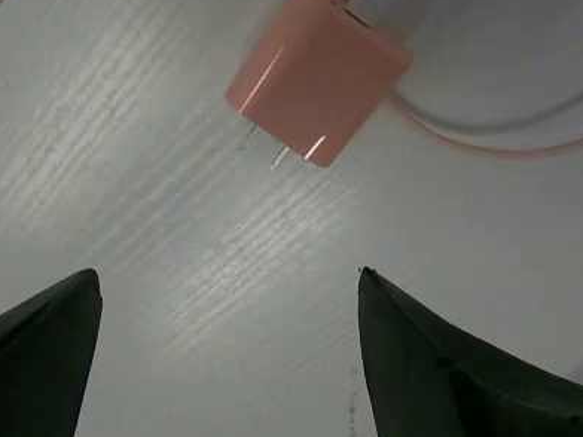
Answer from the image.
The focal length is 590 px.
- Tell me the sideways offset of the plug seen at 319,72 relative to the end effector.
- 26 millimeters to the right
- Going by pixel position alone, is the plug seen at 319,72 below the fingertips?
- no
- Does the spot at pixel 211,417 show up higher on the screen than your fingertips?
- no
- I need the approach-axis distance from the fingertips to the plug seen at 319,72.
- 62 millimeters
